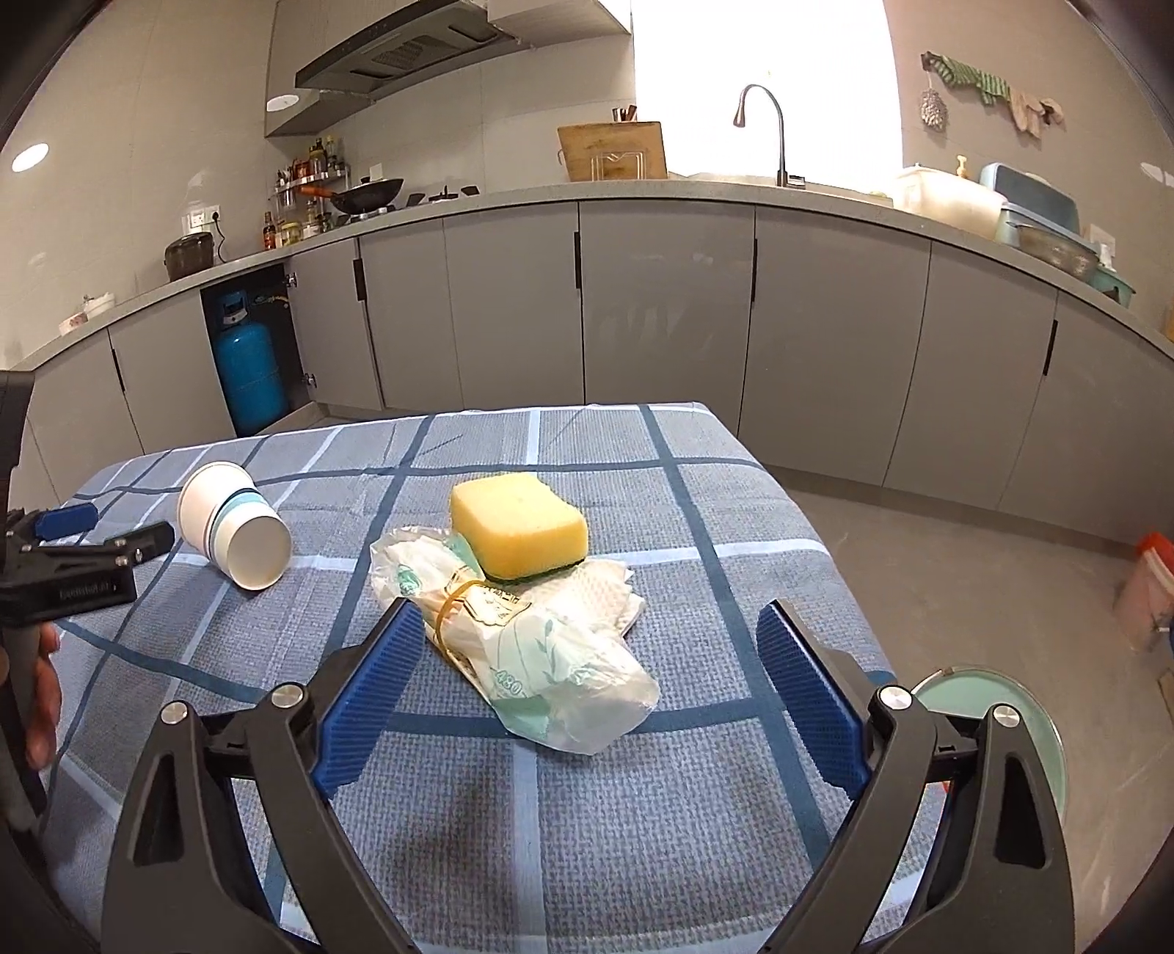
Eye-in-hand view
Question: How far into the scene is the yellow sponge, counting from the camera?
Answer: From where the picture was taken, the yellow sponge is about 207 mm away.

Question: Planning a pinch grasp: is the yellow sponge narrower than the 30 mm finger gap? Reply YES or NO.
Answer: NO

